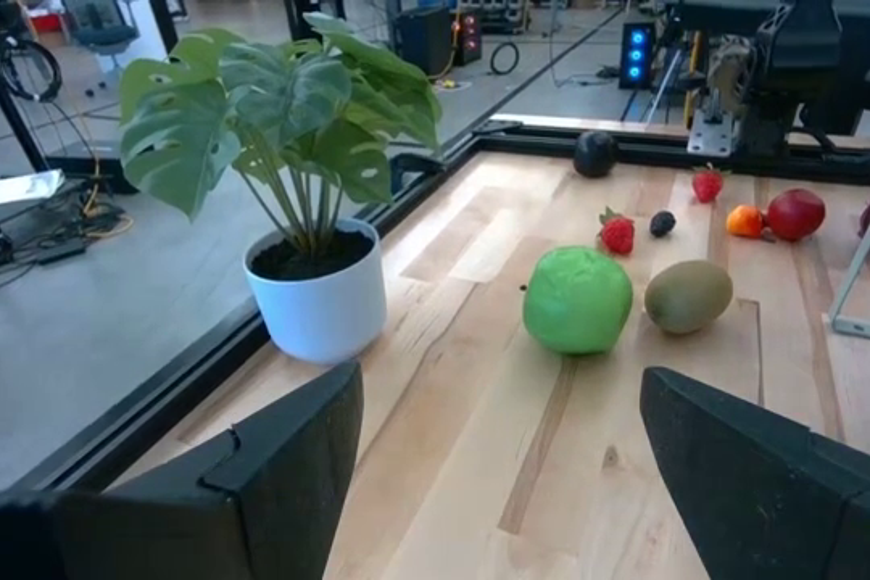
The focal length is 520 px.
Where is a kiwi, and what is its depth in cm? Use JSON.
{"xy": [688, 297], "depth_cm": 37.6}
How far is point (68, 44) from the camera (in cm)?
523.2
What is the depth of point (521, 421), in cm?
34.1
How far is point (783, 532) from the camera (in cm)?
6.7
